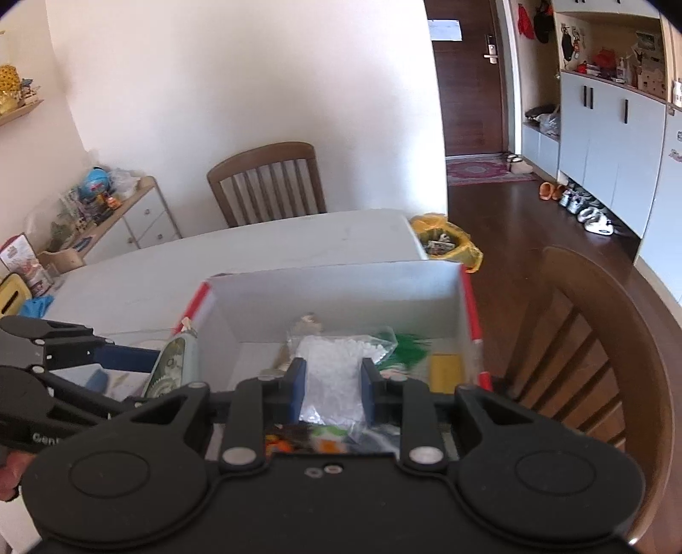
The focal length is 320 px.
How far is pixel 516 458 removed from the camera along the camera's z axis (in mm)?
50

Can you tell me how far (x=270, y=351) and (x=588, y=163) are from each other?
222.8cm

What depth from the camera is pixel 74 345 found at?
150mm

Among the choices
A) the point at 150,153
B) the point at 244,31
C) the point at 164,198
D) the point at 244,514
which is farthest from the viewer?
the point at 164,198

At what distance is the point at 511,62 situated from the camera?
1835 mm

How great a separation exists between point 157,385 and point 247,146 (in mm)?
1209

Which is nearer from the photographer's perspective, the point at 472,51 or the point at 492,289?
the point at 492,289

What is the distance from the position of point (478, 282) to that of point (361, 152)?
83.7 centimetres

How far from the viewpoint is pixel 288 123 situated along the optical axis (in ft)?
3.640

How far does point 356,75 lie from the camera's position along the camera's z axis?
97.9 cm

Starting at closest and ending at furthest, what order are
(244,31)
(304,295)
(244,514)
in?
1. (244,514)
2. (304,295)
3. (244,31)

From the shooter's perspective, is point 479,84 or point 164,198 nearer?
point 164,198

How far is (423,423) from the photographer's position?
0.234 ft

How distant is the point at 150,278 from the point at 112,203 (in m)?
0.783

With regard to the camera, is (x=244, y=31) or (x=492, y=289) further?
(x=492, y=289)

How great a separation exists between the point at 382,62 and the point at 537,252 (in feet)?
4.245

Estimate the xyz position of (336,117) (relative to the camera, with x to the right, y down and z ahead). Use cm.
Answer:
(0.5, -67.2, 109.3)

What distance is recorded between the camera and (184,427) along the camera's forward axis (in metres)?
0.065

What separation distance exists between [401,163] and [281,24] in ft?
2.453

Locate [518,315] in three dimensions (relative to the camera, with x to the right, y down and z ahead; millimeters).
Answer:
(818, 107, 1247)

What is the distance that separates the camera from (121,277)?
2.103 ft

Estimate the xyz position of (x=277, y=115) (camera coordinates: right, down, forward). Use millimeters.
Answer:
(-223, -687, 1086)

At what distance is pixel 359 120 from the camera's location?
3.608ft
